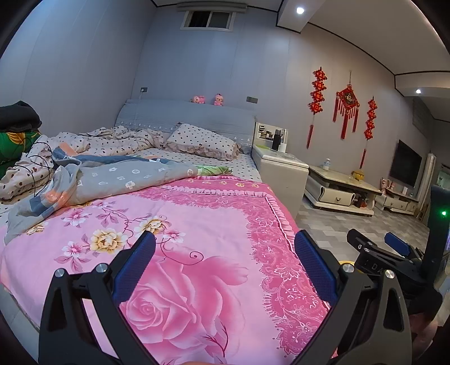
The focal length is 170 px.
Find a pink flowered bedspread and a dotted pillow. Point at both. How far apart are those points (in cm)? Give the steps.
Pink flowered bedspread: at (224, 290), depth ≈ 29.4 cm
Dotted pillow: at (189, 138), depth ≈ 180.9 cm
Gap across the image ≈ 78.8 cm
Depth gap = 180.9 − 29.4 = 151.5 cm
Total distance = √(gap across the image² + depth gap²) = √(78.8² + 151.5²) = 170.8 cm
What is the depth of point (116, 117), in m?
2.112
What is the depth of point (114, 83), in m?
1.778
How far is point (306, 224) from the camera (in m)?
1.631
